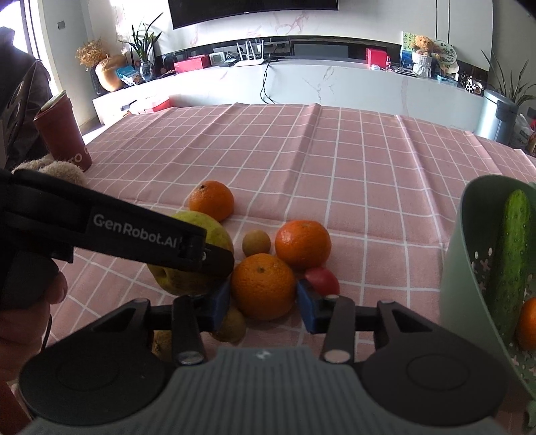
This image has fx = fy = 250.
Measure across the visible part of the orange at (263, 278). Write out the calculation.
True size ~ 3.8 cm
Endpoints: (263, 253), (263, 320)
Size in the image = 320 - 253 = 67 px
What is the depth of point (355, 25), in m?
1.175
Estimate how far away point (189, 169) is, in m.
0.323
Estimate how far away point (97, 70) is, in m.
1.554
